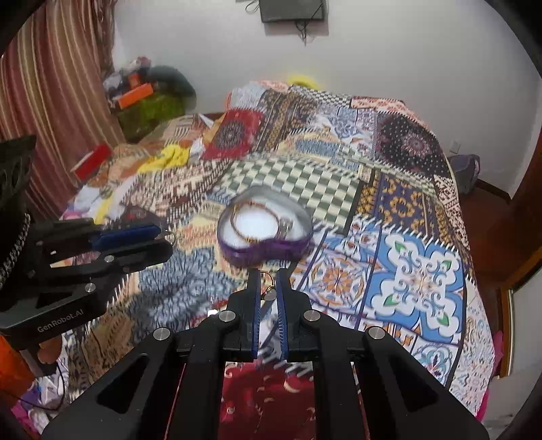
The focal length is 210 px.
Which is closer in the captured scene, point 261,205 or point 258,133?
point 261,205

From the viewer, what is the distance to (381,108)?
22.12 inches

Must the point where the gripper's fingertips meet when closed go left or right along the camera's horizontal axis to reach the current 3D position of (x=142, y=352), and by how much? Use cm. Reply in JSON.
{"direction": "left", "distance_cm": 4.3}

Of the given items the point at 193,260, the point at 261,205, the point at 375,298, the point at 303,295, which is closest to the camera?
the point at 303,295

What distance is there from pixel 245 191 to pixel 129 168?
802 millimetres

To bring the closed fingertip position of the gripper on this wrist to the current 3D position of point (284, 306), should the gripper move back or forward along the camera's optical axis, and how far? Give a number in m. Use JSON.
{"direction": "back", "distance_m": 0.042}

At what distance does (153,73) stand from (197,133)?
876mm

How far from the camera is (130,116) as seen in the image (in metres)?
1.28

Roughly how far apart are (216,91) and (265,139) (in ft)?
4.08

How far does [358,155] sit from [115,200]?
0.56 m

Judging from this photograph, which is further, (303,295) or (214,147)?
(214,147)

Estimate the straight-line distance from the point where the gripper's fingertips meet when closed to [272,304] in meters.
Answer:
0.07

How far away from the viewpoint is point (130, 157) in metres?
0.83

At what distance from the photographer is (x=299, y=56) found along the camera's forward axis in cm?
103.3

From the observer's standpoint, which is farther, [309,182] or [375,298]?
[309,182]

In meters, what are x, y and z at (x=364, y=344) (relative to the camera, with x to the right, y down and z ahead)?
(0.038, 0.045, 0.063)

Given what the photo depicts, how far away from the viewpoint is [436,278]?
0.588 ft

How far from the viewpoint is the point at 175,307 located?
7.22 inches

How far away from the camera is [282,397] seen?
109mm

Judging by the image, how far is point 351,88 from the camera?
108.3 centimetres

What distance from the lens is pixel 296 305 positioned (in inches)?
3.47

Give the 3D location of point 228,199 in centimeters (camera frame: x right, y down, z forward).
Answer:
(-5.1, -3.5, 30.1)

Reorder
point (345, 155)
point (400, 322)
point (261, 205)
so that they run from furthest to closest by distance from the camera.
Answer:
point (345, 155)
point (261, 205)
point (400, 322)

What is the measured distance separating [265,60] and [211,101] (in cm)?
60.1

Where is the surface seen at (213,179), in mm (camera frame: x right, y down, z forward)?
(-84, -73, 338)

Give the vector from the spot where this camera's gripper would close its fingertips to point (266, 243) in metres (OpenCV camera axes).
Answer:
(0.001, -0.017, 0.074)

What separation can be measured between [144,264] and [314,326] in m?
0.11
